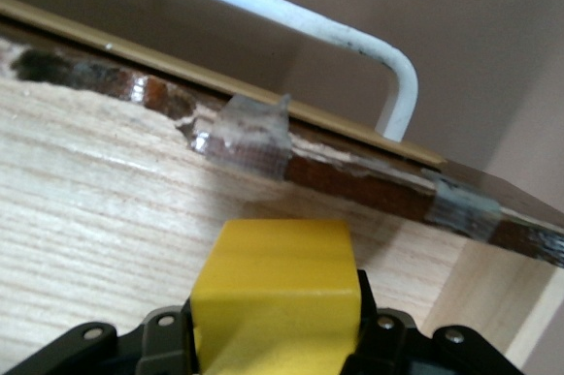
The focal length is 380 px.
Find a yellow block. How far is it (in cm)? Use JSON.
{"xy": [275, 297], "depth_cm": 11.6}
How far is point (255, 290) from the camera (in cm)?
11.6
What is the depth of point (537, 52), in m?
0.27
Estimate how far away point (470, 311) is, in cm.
16.8
